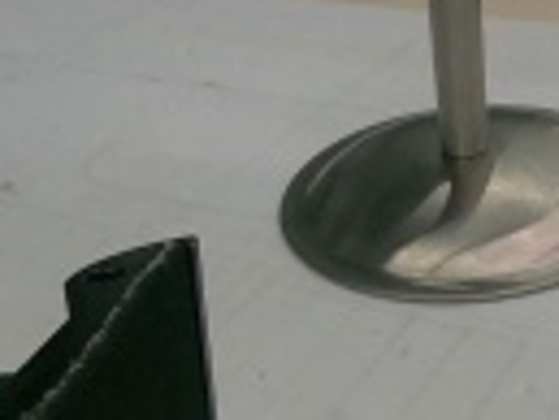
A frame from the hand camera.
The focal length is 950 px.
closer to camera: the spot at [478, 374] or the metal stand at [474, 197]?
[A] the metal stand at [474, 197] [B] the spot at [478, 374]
B
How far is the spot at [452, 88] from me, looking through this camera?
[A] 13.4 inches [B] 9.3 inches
A
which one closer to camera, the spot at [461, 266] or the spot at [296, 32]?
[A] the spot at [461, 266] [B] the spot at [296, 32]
A
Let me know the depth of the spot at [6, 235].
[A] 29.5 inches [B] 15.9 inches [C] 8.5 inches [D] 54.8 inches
B
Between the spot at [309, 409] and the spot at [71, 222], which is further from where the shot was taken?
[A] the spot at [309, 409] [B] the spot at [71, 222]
B
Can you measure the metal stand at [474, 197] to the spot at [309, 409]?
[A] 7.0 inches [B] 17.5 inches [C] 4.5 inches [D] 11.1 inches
C
